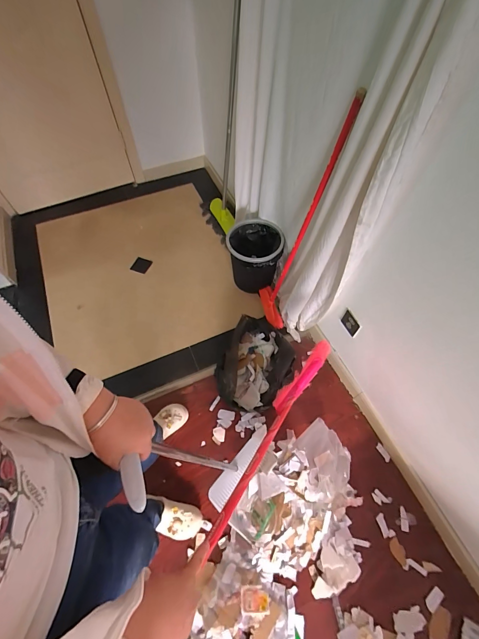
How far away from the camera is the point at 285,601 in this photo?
956 millimetres

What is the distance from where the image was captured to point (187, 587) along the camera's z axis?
16.08 inches

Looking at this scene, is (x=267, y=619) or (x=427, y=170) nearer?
(x=427, y=170)

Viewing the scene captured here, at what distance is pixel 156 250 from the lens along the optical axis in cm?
170.1

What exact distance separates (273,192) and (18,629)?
1.421m

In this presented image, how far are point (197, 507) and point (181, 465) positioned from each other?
0.507ft

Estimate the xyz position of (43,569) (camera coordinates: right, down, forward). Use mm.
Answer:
(-197, 252, 299)

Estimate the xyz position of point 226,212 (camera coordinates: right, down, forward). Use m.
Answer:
(-0.079, -0.664, 1.848)

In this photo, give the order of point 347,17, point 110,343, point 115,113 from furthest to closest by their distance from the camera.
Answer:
point 115,113
point 110,343
point 347,17

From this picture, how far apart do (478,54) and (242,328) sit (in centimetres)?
111.0

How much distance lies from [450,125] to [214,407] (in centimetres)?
115.9

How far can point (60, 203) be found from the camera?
2.116 meters

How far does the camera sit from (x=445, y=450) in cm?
101.7

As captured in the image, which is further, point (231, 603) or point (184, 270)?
point (184, 270)

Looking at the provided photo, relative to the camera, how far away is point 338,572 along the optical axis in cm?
98.5

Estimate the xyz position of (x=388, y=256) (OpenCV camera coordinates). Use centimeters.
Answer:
(44.4, -18.7, 88.5)

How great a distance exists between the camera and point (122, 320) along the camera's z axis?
163.0 cm

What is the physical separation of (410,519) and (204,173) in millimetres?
2252

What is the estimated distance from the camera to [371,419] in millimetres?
1229

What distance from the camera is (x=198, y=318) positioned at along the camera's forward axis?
1.605m

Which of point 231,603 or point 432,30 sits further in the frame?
point 231,603

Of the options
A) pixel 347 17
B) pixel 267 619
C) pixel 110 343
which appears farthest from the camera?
pixel 110 343

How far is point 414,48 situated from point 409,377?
952 millimetres
